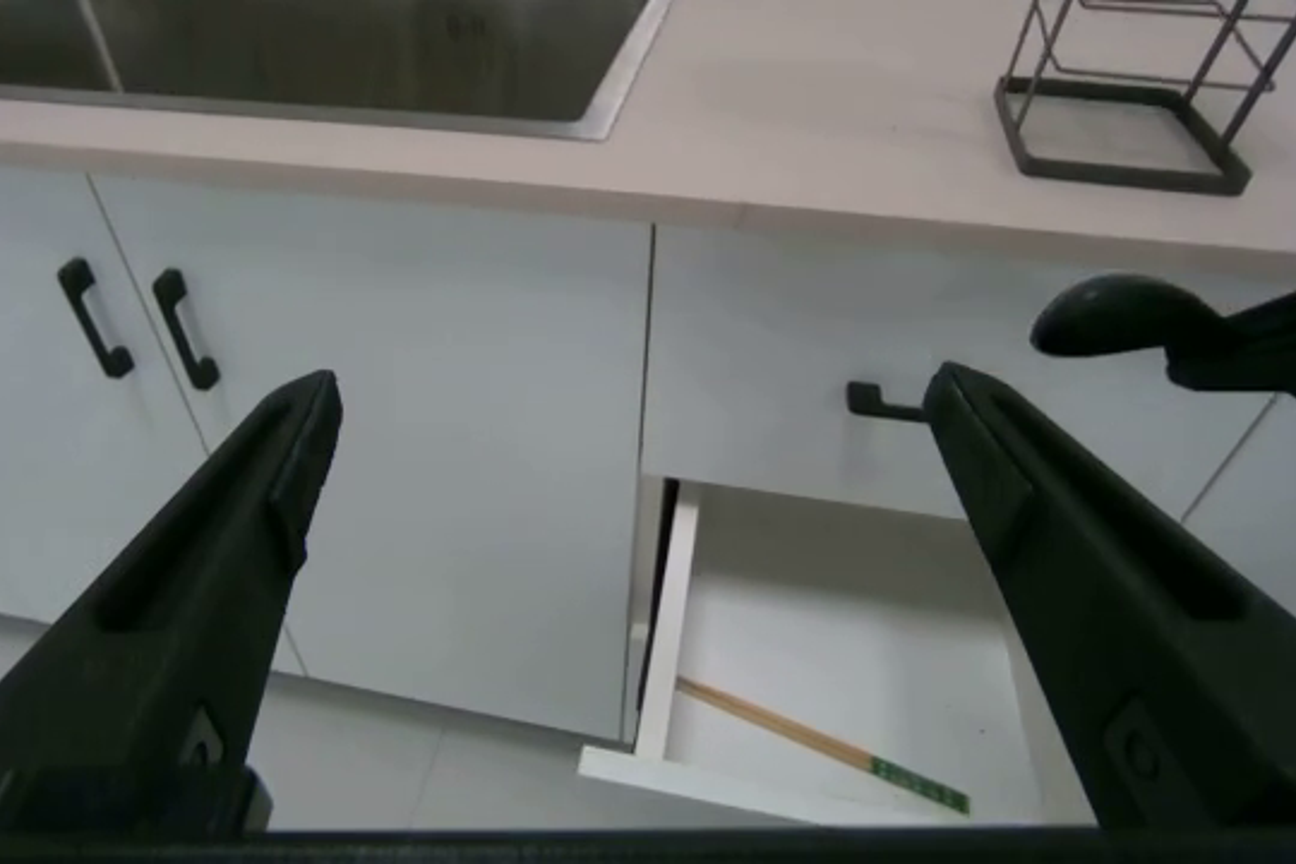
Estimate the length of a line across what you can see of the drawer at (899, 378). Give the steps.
True size ~ 37.2 cm
Opposite edges: (650, 354), (1256, 414)
Size in the image = sqrt((1256 - 650)**2 + (414 - 354)**2) = 609 px
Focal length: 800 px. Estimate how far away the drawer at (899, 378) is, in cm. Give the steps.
Distance = focal length * true size / size in the image = 800 * 37.2 / 609 = 48.9 cm
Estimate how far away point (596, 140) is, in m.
0.502
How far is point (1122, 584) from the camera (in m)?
0.085
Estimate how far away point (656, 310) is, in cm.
51.1
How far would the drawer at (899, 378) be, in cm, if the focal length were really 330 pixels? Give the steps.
Distance = focal length * true size / size in the image = 330 * 37.2 / 609 = 20.2 cm
